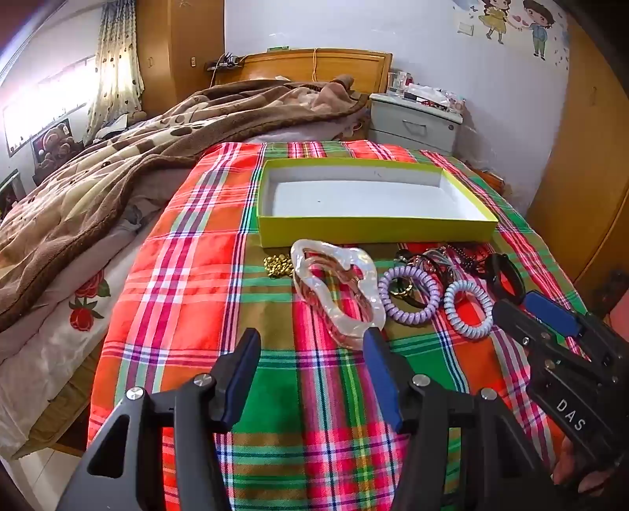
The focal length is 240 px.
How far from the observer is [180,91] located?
1.32 metres

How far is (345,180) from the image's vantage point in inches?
13.00

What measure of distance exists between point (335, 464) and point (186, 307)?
0.16 m

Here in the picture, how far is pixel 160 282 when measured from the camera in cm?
19.2

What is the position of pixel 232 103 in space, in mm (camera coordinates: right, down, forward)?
(-386, -817, 933)

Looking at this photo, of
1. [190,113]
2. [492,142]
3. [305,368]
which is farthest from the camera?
[492,142]

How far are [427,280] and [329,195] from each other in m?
0.17

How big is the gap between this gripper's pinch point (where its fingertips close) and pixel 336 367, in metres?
0.04

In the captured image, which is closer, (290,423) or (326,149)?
(290,423)

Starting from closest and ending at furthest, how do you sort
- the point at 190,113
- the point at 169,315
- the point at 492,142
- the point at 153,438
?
1. the point at 153,438
2. the point at 169,315
3. the point at 190,113
4. the point at 492,142

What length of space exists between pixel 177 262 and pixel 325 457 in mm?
206

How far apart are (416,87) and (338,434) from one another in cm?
132.2

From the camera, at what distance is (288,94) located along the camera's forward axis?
96.0 cm

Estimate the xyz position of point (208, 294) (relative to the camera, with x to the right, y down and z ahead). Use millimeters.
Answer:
(-85, 20, 187)

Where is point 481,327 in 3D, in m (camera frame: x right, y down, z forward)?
(0.141, 0.047, 0.160)

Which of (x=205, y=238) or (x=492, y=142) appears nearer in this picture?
(x=205, y=238)

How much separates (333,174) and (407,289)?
20.9cm

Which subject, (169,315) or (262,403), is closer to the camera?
(262,403)

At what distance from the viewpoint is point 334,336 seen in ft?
0.53

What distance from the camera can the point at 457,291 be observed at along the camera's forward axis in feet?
0.60

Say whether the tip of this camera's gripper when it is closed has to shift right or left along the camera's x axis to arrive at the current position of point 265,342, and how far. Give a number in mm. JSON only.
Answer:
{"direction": "left", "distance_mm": 32}

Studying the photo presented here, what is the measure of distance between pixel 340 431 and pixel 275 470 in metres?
0.05

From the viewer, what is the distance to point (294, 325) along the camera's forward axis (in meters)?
0.17

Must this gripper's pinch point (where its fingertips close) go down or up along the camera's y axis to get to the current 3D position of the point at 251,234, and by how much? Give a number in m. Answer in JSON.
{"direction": "up", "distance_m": 0.071}

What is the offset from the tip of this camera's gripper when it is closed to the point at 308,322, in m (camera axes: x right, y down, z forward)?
(-0.001, 0.004, 0.046)

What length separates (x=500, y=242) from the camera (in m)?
0.26

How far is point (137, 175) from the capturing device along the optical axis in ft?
1.23
